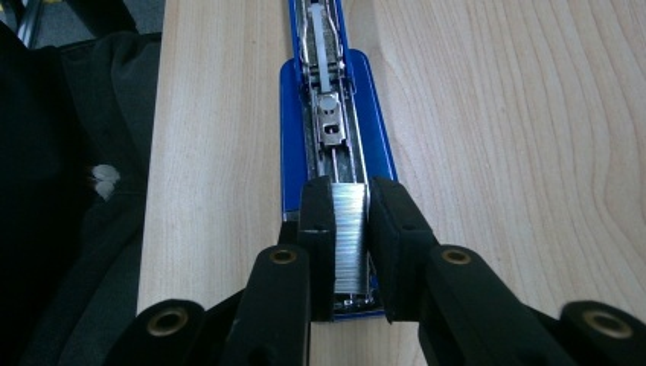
the wooden table @ 503,153 observed depth: 164 mm
closest to lens, the opened blue stapler @ 335,121 or point 418,226: point 418,226
distance from camera to point 588,151: 160 mm
camera-to-point 358,212 distance: 96 mm
lens-to-point 538,138 distance: 164 mm
